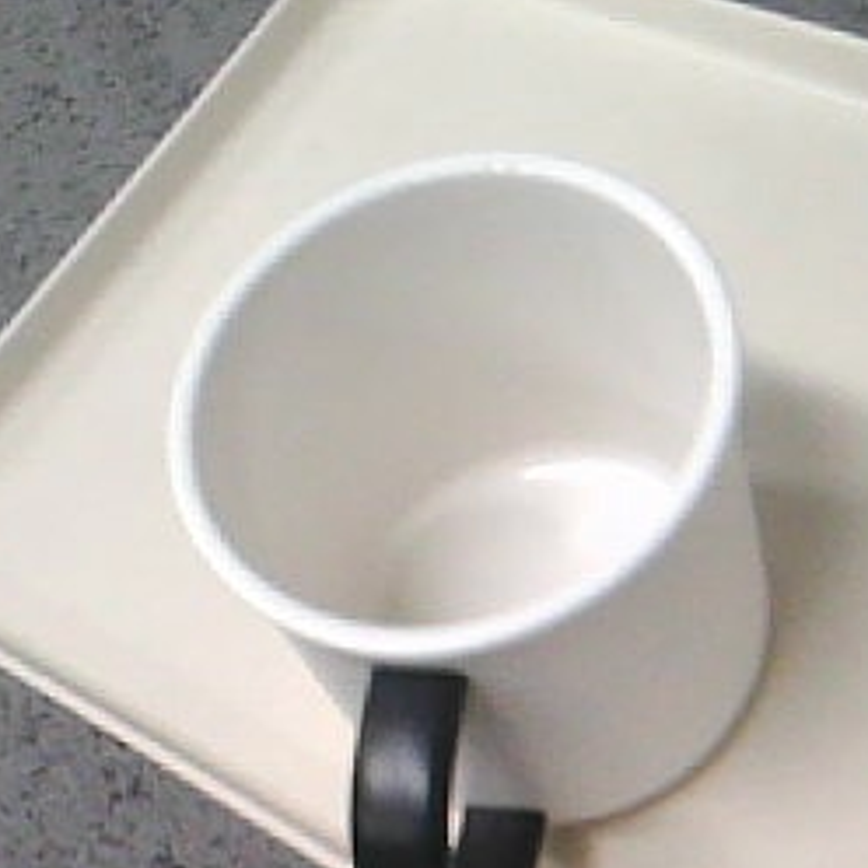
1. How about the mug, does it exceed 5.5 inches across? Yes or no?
No
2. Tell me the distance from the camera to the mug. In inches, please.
13.9 inches
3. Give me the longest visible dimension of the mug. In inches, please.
4.8 inches
